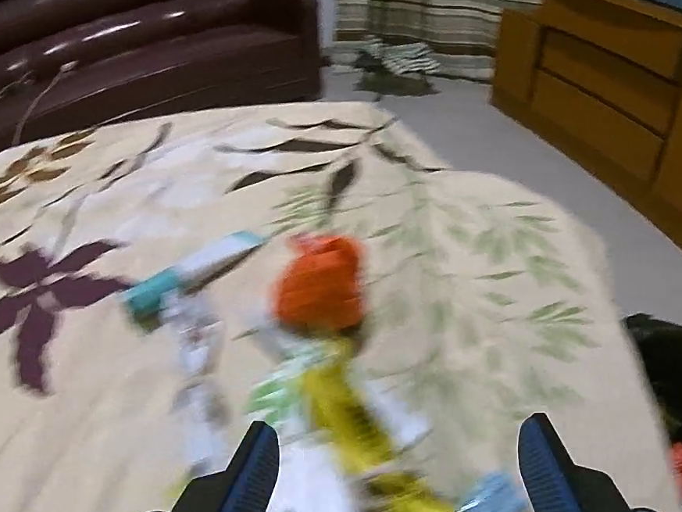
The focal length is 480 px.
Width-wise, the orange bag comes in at 0.03 meters.
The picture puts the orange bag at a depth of 0.20 meters.
